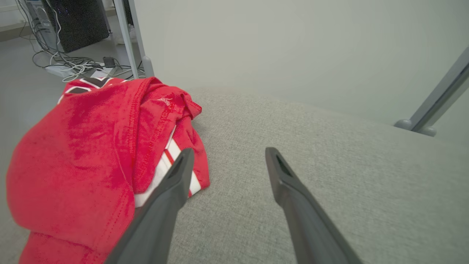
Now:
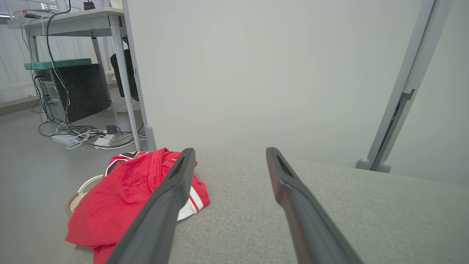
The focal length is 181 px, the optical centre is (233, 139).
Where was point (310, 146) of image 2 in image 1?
[341, 98]
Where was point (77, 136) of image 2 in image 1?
[72, 68]
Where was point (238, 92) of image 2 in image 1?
[261, 14]
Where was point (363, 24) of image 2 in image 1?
out of view
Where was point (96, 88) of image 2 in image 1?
[91, 12]
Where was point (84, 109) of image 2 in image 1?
[80, 37]
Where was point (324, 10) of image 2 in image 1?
out of view
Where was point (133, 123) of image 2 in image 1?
[131, 55]
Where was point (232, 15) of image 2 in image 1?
out of view
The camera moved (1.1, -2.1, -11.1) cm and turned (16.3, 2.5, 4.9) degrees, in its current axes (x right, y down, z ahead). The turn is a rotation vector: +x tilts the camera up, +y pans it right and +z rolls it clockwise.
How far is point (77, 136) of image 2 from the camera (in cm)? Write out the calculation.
Match in image 1: (72, 68)
Lens distortion: too large to triangulate
Estimated depth ≈ 121.5 cm
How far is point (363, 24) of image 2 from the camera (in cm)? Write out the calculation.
Match in image 1: out of view, so can't triangulate
Estimated depth ≈ 50.0 cm
